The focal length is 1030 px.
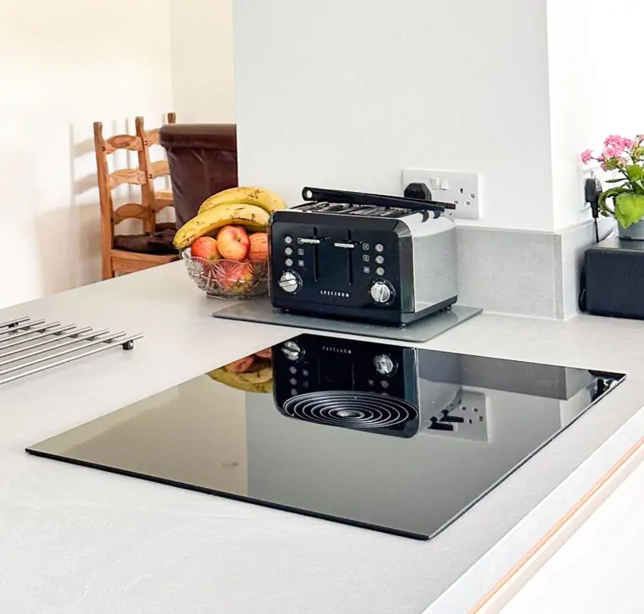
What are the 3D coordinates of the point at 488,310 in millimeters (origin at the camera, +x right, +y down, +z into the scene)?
(258, 6, 1594)

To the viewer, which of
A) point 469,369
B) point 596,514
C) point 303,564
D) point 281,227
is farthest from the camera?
point 281,227

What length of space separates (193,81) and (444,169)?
345 cm

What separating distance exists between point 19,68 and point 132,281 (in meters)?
2.65

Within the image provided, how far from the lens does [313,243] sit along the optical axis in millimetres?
1528

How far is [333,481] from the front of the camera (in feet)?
3.12

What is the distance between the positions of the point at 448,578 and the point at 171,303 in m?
1.02

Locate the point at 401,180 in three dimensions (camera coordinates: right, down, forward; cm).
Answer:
(13, -20, 166)

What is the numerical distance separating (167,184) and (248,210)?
3363 millimetres

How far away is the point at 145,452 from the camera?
104cm

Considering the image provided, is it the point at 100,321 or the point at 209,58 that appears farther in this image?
the point at 209,58

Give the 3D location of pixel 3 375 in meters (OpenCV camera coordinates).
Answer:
(-0.40, 0.09, 1.29)

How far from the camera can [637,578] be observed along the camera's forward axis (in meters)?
1.15

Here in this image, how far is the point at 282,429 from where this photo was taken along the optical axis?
1107 mm

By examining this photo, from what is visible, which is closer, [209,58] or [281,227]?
[281,227]

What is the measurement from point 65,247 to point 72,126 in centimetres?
52

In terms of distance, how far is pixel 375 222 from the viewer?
147 centimetres

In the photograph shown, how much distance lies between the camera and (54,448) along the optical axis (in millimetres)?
1059

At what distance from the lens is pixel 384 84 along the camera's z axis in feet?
5.34

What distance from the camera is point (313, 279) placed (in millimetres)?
1548

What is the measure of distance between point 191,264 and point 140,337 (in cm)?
24

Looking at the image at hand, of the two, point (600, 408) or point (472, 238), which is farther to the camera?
point (472, 238)

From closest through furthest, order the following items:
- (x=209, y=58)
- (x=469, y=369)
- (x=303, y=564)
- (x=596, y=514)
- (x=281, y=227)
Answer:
(x=303, y=564), (x=596, y=514), (x=469, y=369), (x=281, y=227), (x=209, y=58)
